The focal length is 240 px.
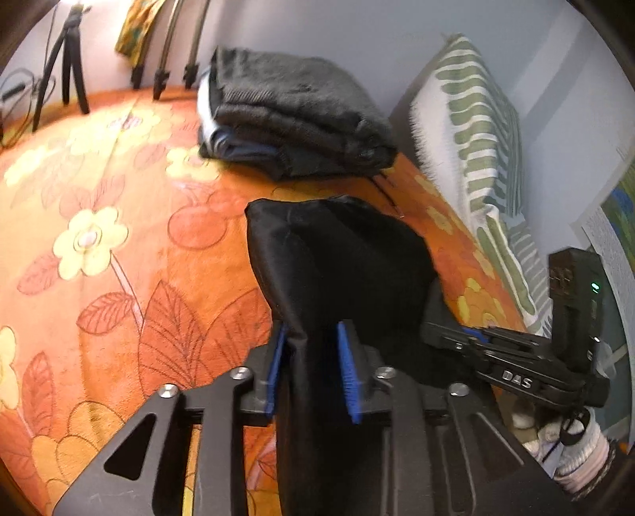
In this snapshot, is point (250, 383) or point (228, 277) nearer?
point (250, 383)

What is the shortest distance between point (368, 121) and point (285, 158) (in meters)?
0.100

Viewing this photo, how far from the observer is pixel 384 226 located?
0.650 ft

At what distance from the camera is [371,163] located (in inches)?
10.36

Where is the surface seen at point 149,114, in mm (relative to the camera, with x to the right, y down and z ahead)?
(-226, -205, 234)

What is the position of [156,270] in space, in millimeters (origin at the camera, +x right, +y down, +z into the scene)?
(-103, 5, 136)

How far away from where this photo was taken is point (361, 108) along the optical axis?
0.782 feet

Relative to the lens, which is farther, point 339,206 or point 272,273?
point 339,206

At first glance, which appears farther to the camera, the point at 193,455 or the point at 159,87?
the point at 159,87

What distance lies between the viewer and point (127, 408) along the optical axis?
3.25 inches

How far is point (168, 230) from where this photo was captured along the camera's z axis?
0.157 m

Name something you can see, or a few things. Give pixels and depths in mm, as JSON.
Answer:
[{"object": "green-striped white pillow", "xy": [476, 130], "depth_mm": 418}, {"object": "orange flowered bed cover", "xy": [119, 222], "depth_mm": 141}]

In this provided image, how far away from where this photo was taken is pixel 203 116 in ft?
0.695

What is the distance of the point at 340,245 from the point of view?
156 millimetres

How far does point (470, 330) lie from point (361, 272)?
11.5cm

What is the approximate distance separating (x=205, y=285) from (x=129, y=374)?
0.249ft

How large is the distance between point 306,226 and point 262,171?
0.135 m

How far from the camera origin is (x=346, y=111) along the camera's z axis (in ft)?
0.711
